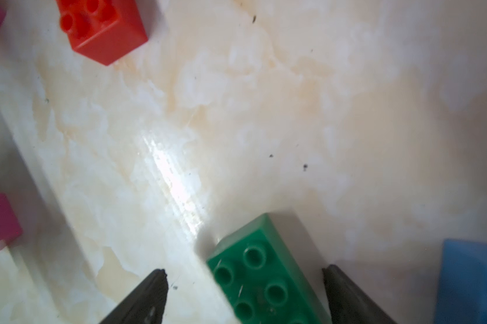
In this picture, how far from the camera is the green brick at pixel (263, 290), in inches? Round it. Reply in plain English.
The green brick at pixel (263, 290) lies at roughly 3 inches from the camera.
